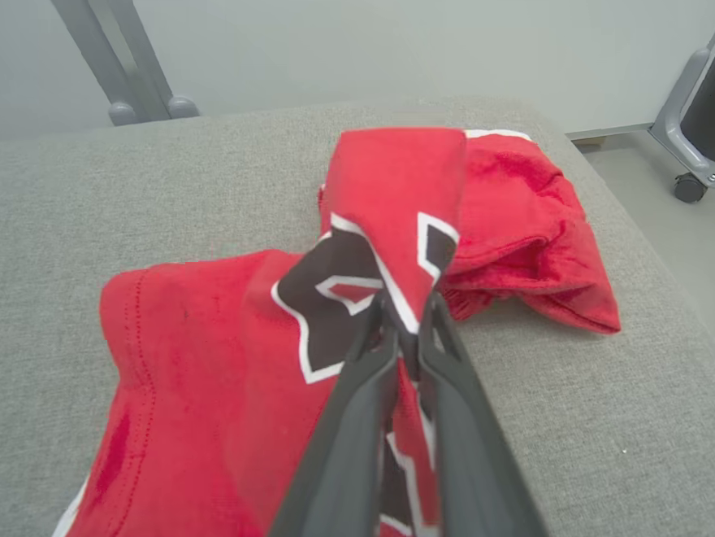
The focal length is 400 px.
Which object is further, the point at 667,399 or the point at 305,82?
the point at 305,82

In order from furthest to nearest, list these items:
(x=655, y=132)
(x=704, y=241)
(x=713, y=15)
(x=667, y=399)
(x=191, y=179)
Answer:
(x=655, y=132) → (x=704, y=241) → (x=713, y=15) → (x=191, y=179) → (x=667, y=399)

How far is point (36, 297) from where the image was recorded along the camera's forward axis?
24.4 cm

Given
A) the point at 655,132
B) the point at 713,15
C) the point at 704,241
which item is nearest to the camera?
the point at 713,15

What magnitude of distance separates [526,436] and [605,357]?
0.224 feet

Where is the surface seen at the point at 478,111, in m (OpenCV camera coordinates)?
(0.116, -0.152, 0.377)

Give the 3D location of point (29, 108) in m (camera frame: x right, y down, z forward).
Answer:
(-0.486, -0.237, 0.617)

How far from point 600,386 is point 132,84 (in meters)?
0.701

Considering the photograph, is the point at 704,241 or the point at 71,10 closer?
the point at 71,10

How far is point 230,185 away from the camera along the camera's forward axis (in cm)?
30.0

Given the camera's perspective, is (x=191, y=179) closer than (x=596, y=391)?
No

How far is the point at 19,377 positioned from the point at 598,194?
390 millimetres

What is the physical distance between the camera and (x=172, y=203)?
0.952 feet

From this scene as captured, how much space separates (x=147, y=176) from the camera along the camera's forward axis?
0.312m

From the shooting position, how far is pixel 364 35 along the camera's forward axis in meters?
0.593

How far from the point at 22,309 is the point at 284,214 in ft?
0.521

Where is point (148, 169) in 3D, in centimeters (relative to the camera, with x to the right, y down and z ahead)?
(-15.9, -7.6, 31.8)

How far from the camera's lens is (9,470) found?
19.0cm

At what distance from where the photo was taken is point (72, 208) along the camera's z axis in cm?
29.1

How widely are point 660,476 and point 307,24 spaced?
2.081ft

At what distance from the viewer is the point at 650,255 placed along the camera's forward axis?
26.1cm

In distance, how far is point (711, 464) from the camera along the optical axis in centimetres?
17.8

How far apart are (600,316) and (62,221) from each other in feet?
1.123
